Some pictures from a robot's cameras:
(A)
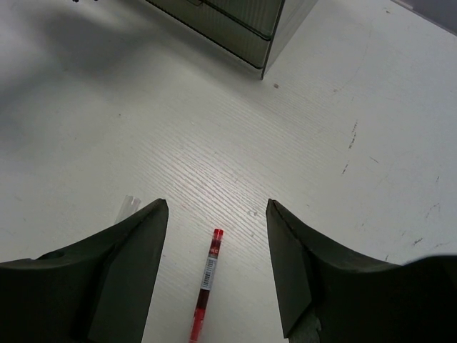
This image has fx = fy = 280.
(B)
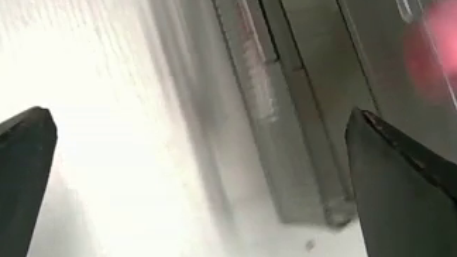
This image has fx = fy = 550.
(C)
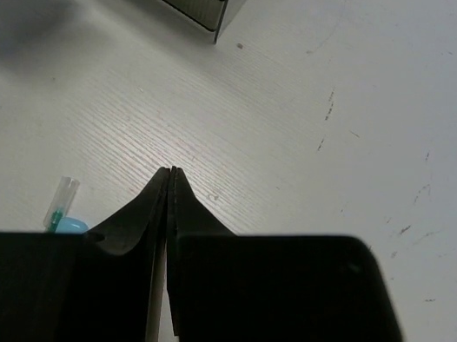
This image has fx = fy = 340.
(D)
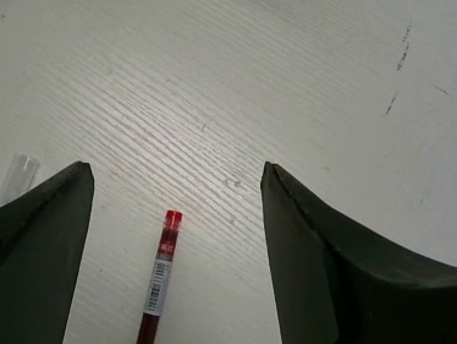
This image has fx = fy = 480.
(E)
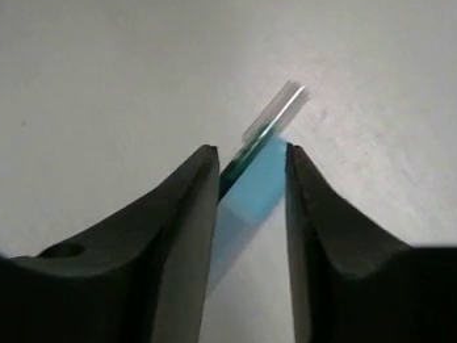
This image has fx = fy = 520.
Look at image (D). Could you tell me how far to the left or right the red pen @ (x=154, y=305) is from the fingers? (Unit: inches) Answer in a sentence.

Seen from the wrist camera, the red pen @ (x=154, y=305) is offset from the fingertips by 0.7 inches left.

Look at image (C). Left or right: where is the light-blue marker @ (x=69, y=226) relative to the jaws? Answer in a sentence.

To reach the light-blue marker @ (x=69, y=226), the hand has to go left.

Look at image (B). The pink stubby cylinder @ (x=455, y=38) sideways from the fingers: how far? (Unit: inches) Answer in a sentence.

Compared with the fingertips, the pink stubby cylinder @ (x=455, y=38) sits off to the side by 4.4 inches right.

